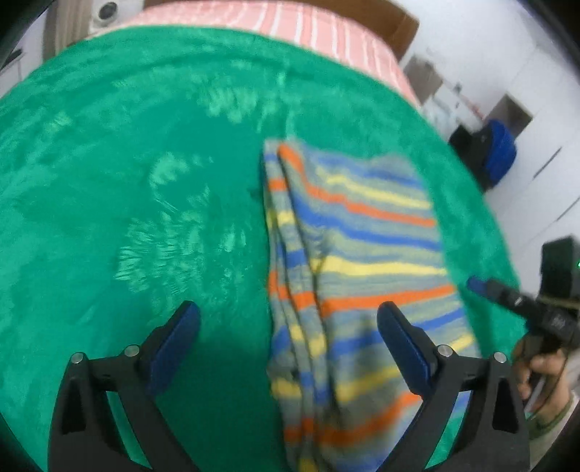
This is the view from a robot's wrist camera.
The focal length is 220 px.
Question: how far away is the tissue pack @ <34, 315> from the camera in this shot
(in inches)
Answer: not in this picture

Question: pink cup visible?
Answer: no

Question: Does this frame include the green blanket?
Answer: yes

